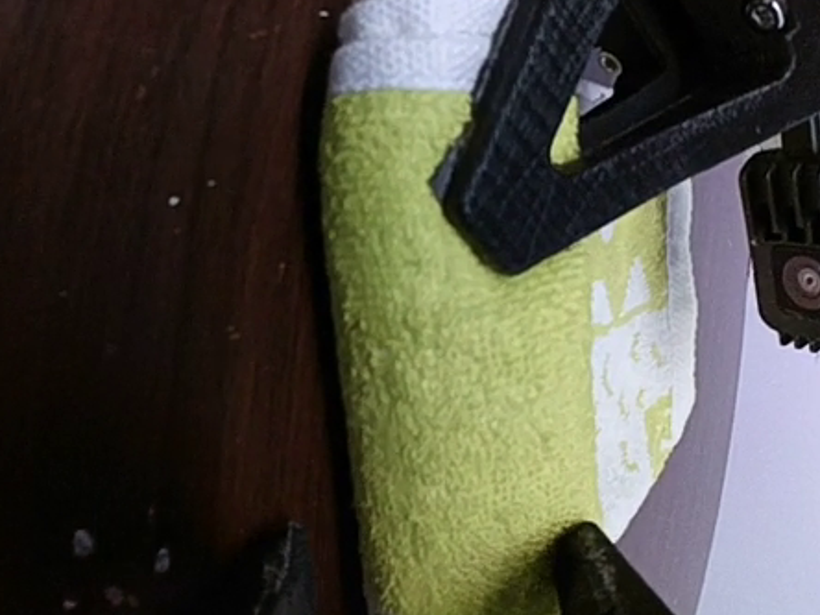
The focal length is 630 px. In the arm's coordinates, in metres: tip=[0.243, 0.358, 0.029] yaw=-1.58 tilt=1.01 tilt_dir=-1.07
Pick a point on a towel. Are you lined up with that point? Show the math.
Towel: at (518, 407)
Spot straight below the gripper: (436, 555)
Gap right in the image ≈ 0.006 m
Gap up in the image ≈ 0.026 m
Image right, in the arm's axes = (cos(yaw), sin(yaw)) = (cos(-1.58), sin(-1.58)) = (-0.009, -1.000)
Image up, in the arm's axes = (-sin(yaw), cos(yaw)) = (1.000, -0.009)
Move = gap right × image right + gap up × image up = 0.006 × (-0.009, -1.000) + 0.026 × (1.000, -0.009) = (0.026, -0.006) m
Goal = tip + move = (0.243, 0.358) + (0.026, -0.006) = (0.269, 0.352) m
Distance to move = √(0.026² + (-0.006)²) = 0.027 m
Lined up (within 0.02 m)? 0.027 ≥ 0.02, so no
